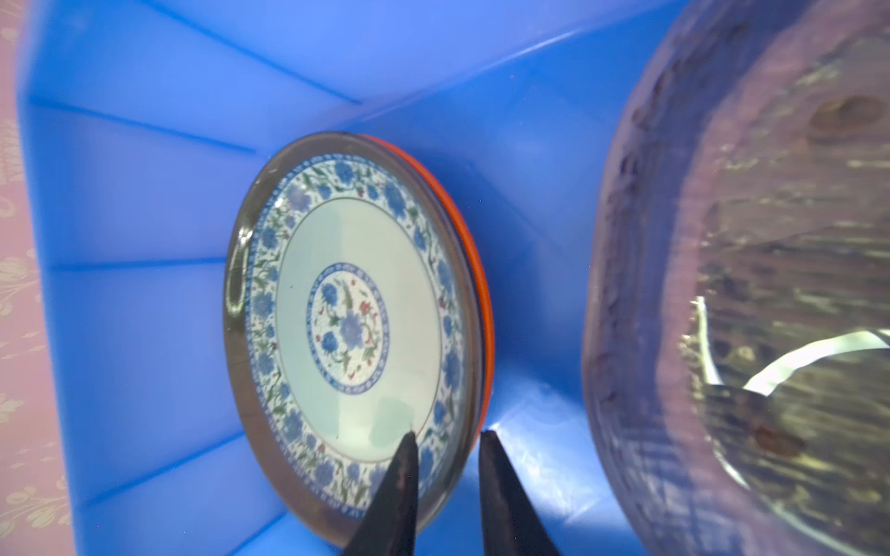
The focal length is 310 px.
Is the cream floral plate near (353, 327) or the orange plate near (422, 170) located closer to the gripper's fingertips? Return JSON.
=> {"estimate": "cream floral plate"}
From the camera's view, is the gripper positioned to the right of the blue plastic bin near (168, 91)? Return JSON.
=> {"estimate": true}
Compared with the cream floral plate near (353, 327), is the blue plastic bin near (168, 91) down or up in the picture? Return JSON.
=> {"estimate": "up"}
